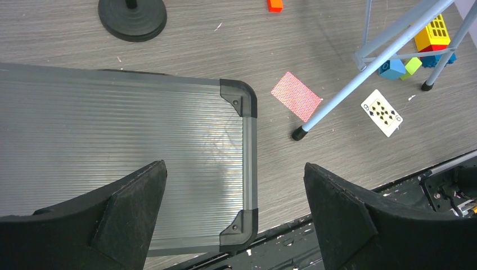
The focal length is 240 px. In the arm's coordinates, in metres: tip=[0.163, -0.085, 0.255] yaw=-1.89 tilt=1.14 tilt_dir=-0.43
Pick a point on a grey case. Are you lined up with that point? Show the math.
Grey case: pixel (93, 123)
Going straight down, the gripper lands at: (206, 181)
Offset right in the picture: about -0.124 m
Offset up in the picture: about 0.059 m
Picture right, in the arm's axes = (cos(yaw), sin(yaw)) = (cos(-1.89), sin(-1.89)) = (-0.314, -0.949)
Picture up, in the arm's axes = (-sin(yaw), cos(yaw)) = (0.949, -0.314)
Move = offset right * picture right + offset up * picture up = -0.124 * (-0.314, -0.949) + 0.059 * (0.949, -0.314) = (0.095, 0.099) m
New position = tip + move = (0.163, -0.085) + (0.095, 0.099) = (0.258, 0.014) m
Length of the move = sqrt(0.095^2 + 0.099^2) = 0.137 m
Lined up (within 0.02 m)? 0.137 >= 0.02, so no
